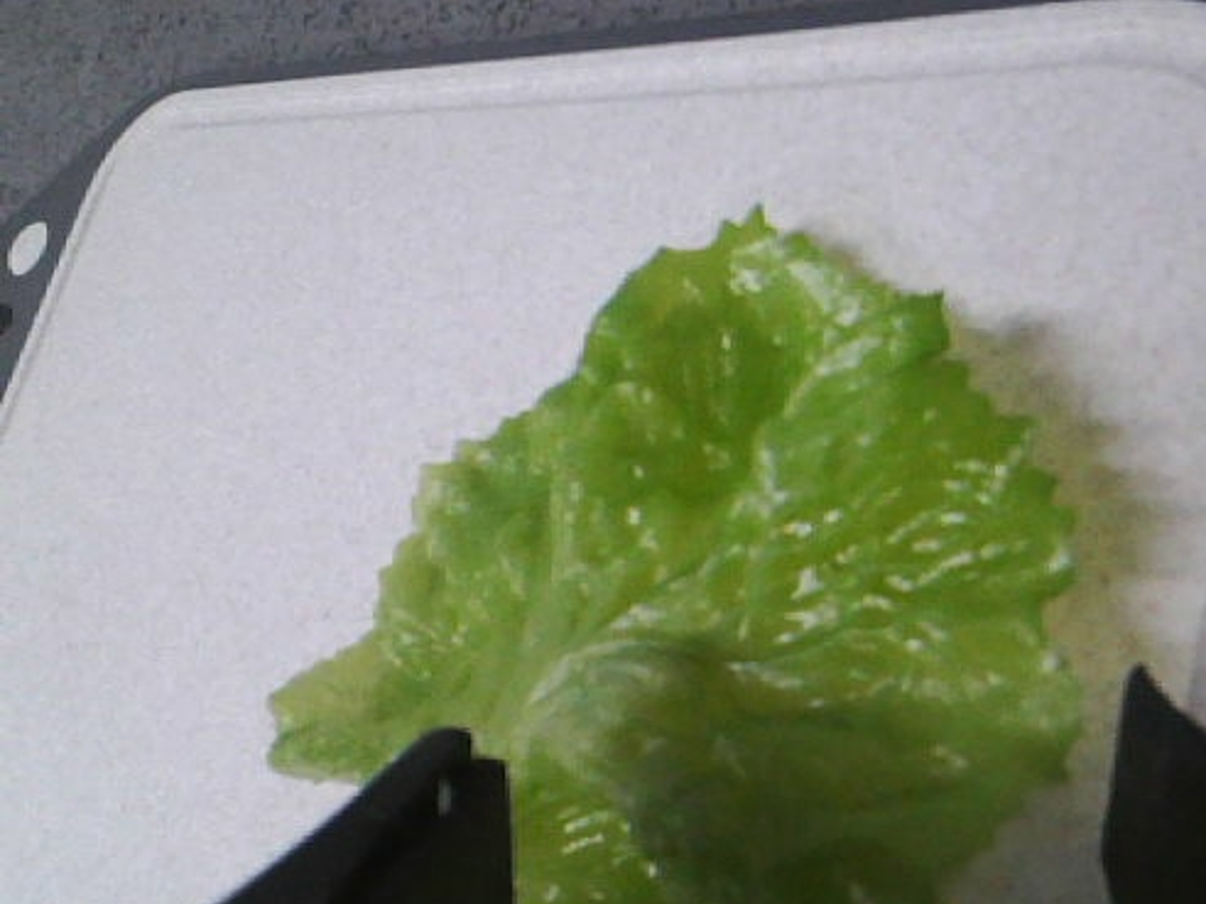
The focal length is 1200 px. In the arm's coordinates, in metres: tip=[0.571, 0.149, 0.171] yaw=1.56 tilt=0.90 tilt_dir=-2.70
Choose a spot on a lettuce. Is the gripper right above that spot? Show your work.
Lettuce: at (736, 628)
Spot straight below the gripper: (905, 834)
Gap right in the image ~ -0.016 m
Gap up in the image ~ 0.024 m
Image right, in the arm's axes = (cos(yaw), sin(yaw)) = (cos(1.56), sin(1.56)) = (0.011, 1.000)
Image up, in the arm's axes = (-sin(yaw), cos(yaw)) = (-1.000, 0.011)
Move = gap right * image right + gap up * image up = -0.016 * (0.011, 1.000) + 0.024 * (-1.000, 0.011) = (-0.024, -0.016) m
Goal = tip + move = (0.571, 0.149) + (-0.024, -0.016) = (0.547, 0.133) m
Length of the move = sqrt((-0.024)**2 + (-0.016)**2) = 0.029 m
Lined up (within 0.02 m)? 0.029 >= 0.02, so no
